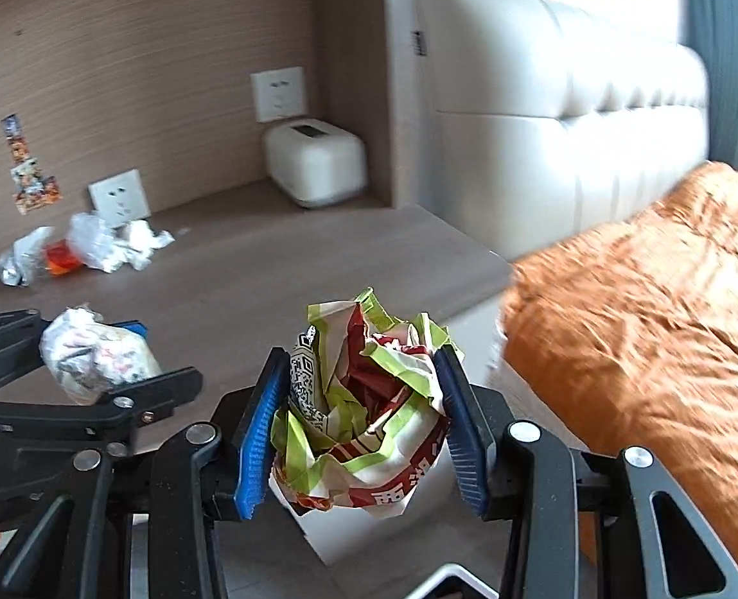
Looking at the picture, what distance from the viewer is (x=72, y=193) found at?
0.480m

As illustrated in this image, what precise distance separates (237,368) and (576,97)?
83.0cm

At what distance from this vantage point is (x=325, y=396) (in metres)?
0.102

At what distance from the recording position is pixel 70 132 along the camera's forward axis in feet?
1.407

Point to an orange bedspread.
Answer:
[704,303]

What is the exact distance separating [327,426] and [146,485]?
0.150 ft

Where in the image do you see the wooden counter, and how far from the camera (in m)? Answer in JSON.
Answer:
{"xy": [298, 251], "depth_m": 0.463}

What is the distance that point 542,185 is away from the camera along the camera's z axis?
70.3 cm

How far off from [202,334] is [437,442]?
0.316 meters

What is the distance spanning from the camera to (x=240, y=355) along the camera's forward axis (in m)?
0.335

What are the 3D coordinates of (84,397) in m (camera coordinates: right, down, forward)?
(-0.122, 0.046, 0.135)

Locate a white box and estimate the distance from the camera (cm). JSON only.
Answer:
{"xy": [316, 163], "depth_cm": 50.2}

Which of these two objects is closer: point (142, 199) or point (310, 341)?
point (310, 341)

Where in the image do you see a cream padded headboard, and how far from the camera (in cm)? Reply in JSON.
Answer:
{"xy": [562, 99], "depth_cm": 66.6}

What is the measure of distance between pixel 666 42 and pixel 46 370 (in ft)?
6.195

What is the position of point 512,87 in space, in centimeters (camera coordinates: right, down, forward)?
(26.0, -37.2, 59.9)

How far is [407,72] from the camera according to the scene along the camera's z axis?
0.429m

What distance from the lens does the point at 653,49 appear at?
830mm

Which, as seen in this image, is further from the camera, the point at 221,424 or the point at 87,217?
the point at 87,217

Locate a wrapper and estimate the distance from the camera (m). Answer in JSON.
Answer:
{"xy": [364, 420], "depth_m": 0.092}

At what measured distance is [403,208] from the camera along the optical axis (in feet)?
1.761

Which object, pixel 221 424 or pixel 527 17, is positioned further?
pixel 527 17
